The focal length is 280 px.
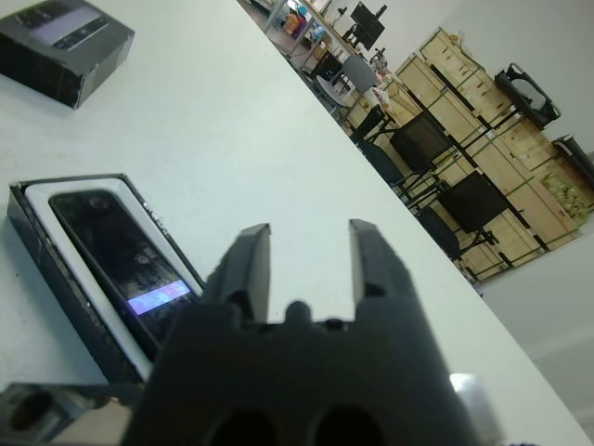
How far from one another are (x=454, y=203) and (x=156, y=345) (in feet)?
8.78

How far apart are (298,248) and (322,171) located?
0.651ft

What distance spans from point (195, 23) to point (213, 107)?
0.24m

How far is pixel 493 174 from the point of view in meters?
2.40

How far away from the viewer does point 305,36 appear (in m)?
4.42

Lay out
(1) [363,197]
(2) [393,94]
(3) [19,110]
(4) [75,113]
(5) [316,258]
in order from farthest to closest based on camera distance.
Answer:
(2) [393,94]
(1) [363,197]
(5) [316,258]
(4) [75,113]
(3) [19,110]

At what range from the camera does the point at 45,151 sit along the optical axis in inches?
5.86

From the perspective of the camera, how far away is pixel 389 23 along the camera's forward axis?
3.46 metres

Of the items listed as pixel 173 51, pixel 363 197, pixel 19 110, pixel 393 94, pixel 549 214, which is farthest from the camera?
pixel 393 94

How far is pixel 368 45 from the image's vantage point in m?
3.43

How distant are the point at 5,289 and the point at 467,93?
3.42 m

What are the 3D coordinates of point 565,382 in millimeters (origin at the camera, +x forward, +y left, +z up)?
(2101, -2046, -1134)

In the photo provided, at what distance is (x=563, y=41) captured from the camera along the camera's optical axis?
2.29 meters

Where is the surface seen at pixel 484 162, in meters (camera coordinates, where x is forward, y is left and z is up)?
(2.420, -1.565, 0.673)

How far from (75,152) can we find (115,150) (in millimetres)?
25

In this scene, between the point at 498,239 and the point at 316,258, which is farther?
the point at 498,239

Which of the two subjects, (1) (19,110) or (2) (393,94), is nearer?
(1) (19,110)

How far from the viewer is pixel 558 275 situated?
219.0 cm

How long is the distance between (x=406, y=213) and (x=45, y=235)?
22.52 inches

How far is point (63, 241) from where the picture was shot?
0.11m

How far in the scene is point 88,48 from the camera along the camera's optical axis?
0.599 ft

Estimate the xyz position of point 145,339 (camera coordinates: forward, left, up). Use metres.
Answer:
(0.110, 0.065, -0.041)

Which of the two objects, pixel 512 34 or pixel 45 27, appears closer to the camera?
pixel 45 27
